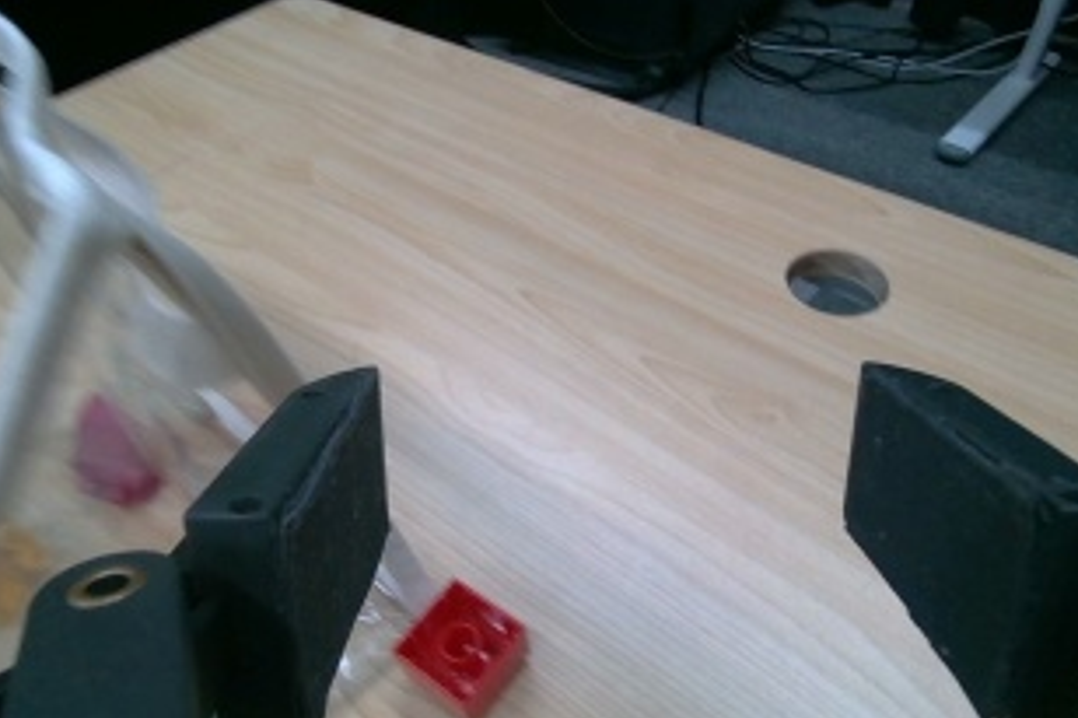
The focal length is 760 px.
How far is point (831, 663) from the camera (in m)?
0.252
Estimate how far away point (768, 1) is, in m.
1.899
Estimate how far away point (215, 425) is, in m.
0.336
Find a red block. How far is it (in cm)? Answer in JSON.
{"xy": [460, 642], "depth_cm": 24.9}
